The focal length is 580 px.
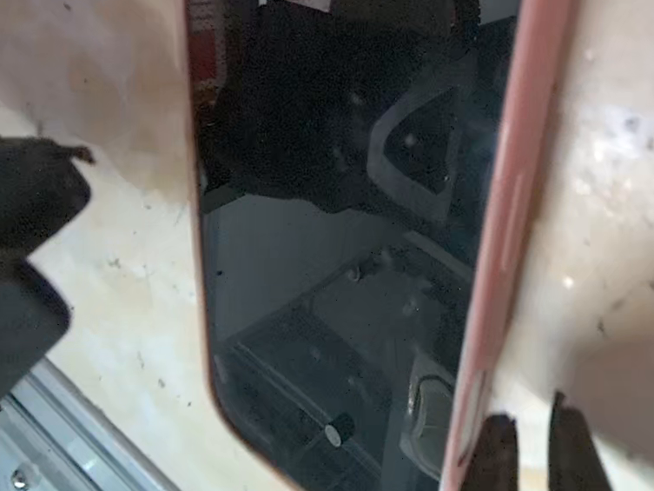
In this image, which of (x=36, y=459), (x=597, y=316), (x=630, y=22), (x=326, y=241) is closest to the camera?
(x=630, y=22)

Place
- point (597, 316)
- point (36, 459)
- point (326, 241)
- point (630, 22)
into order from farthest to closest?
point (36, 459) > point (326, 241) > point (597, 316) > point (630, 22)

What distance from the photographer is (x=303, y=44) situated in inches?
4.12

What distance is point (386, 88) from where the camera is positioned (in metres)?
0.10

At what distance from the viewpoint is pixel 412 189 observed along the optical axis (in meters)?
0.10

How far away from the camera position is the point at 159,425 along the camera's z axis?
0.23 meters

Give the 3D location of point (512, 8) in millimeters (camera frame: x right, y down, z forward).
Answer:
(24, -29, 72)

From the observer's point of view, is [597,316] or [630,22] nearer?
[630,22]

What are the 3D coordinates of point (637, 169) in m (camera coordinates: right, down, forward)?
(0.043, -0.009, 0.074)

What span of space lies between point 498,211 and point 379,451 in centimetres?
6.6

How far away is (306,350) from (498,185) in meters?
0.07

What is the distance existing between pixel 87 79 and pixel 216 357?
2.97 inches

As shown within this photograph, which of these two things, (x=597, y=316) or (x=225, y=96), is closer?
(x=597, y=316)

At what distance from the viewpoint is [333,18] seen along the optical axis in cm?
9.7

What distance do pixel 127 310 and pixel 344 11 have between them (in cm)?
14.4

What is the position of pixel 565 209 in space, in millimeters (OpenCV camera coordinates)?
(36, -4, 86)

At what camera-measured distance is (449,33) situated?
81 mm

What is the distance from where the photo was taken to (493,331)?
0.10 meters

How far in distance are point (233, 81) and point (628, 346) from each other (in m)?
0.09

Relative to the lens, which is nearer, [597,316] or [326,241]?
[597,316]

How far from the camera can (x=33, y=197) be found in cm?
13.7

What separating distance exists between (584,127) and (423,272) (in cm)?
3.9

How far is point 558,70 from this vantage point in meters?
0.08
